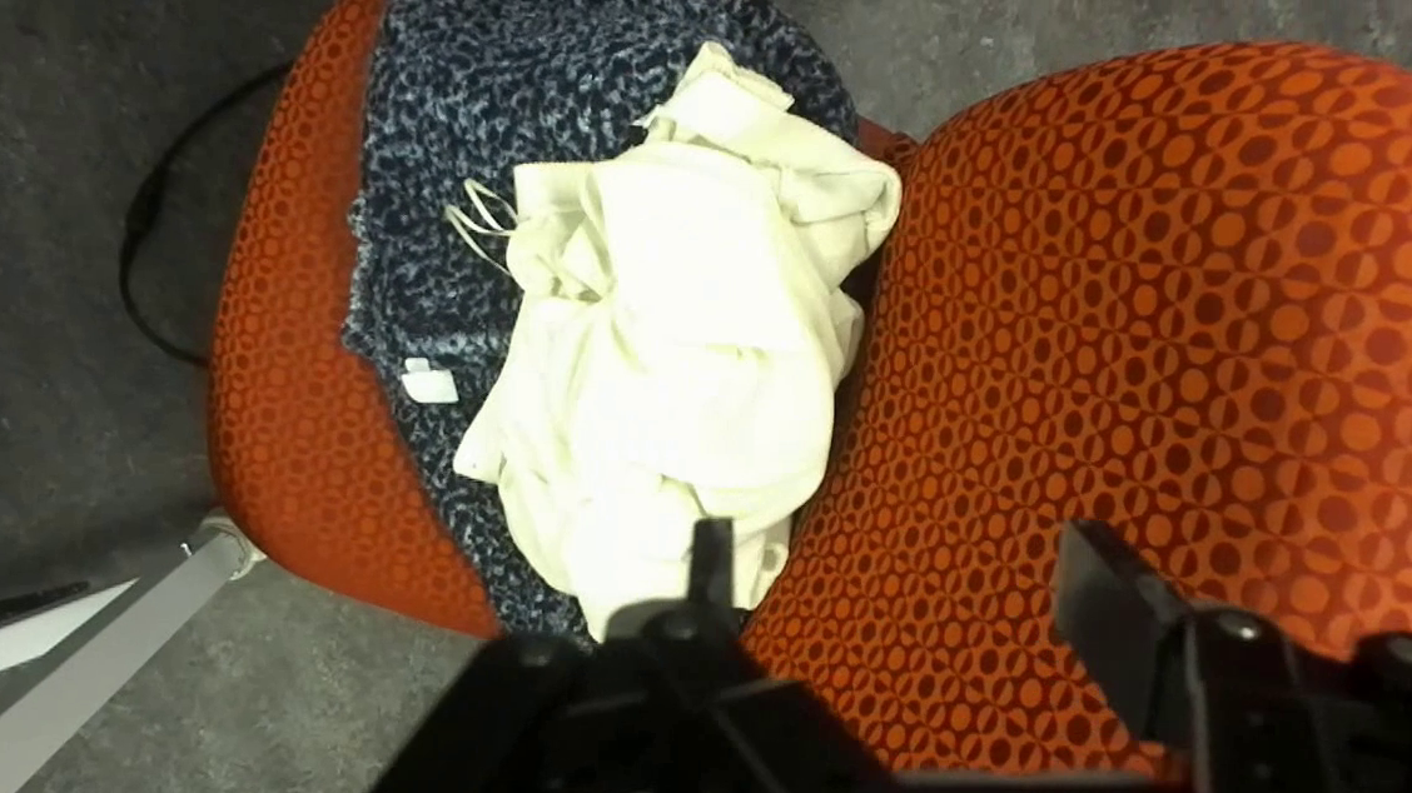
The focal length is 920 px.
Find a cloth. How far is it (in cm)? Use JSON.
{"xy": [687, 245], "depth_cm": 50.3}
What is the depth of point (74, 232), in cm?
110.5
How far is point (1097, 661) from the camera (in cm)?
15.0
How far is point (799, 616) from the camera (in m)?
0.567
